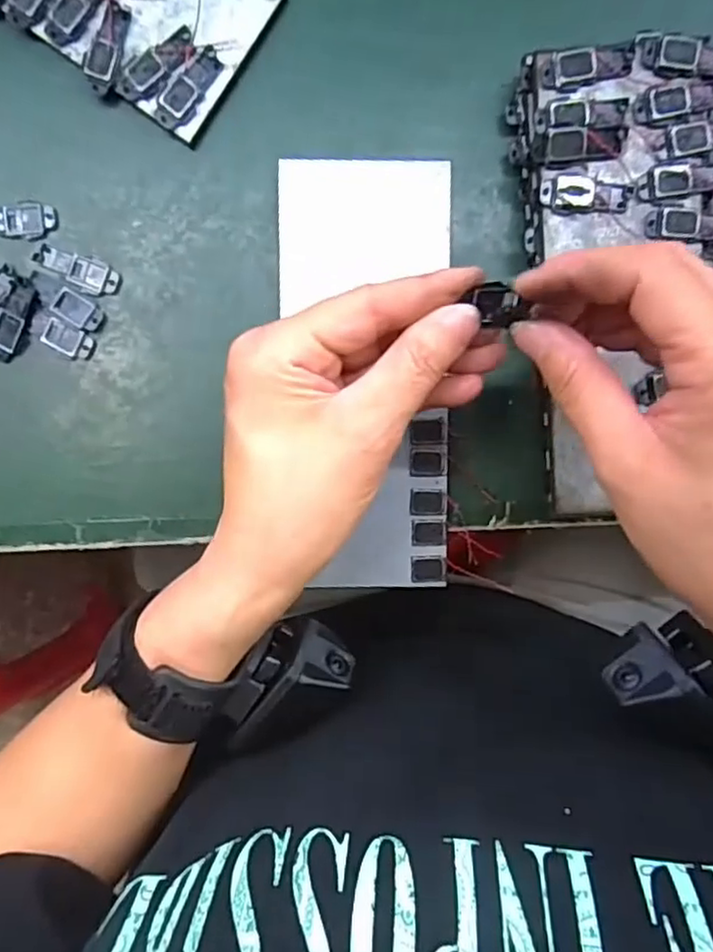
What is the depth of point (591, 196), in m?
0.28
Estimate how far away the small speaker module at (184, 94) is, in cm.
29.8
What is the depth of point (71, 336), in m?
0.31
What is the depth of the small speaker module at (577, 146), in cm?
28.2
